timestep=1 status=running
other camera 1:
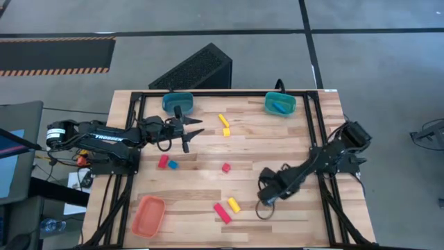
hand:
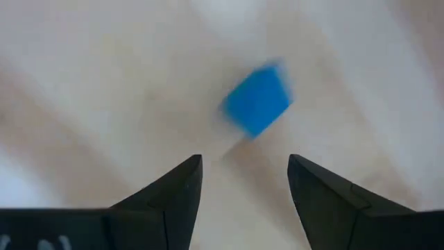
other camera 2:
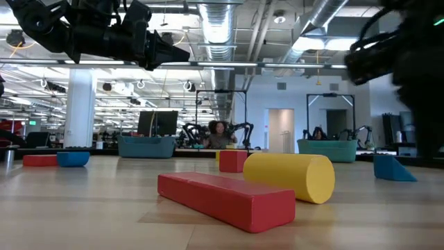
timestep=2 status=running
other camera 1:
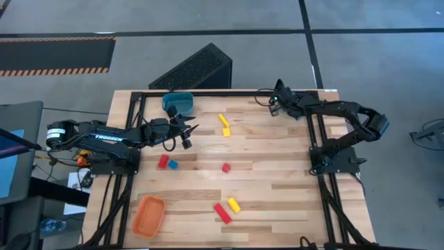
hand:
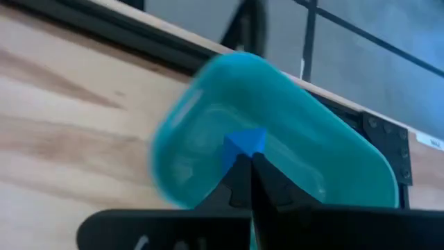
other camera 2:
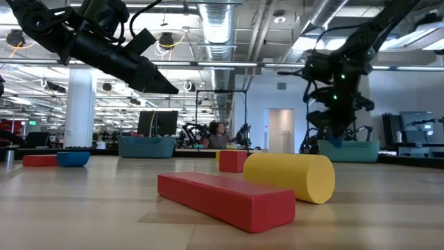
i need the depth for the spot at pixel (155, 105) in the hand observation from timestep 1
Around 5.1 inches
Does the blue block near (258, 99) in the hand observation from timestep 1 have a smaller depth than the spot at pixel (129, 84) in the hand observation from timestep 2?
Yes
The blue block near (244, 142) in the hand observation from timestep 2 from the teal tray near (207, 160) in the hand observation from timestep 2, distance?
Around 2.1 inches
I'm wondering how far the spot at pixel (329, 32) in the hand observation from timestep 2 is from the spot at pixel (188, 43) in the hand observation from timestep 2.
Around 68.0 inches
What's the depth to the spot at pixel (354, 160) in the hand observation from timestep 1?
Around 5.8 inches
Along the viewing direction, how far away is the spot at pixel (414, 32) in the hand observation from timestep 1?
Around 5.2 inches
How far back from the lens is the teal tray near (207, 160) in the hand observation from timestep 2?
Around 6.7 inches
